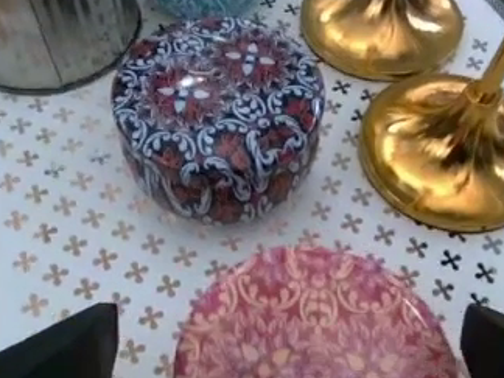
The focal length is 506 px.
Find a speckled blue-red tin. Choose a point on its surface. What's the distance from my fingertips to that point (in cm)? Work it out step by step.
Where the fingertips would meet: pixel (296, 329), depth ≈ 10.9 cm
Speckled blue-red tin: pixel (218, 112), depth ≈ 13.7 cm
Forward = object depth − fingertip depth = 13.7 − 10.9 = 2.8 cm
Right of the fingertips ≈ -1.8 cm
Down from the fingertips ≈ -5.4 cm
Straight-line distance = √(forward² + right² + down²) = √(2.8² + (-1.8)² + (-5.4)²) = 6.3 cm
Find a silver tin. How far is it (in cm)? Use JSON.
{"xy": [41, 20], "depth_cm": 17.0}
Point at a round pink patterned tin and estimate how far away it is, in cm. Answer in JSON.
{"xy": [321, 377], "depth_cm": 9.3}
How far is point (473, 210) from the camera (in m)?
0.161
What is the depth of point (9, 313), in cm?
15.1
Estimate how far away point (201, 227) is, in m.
0.164
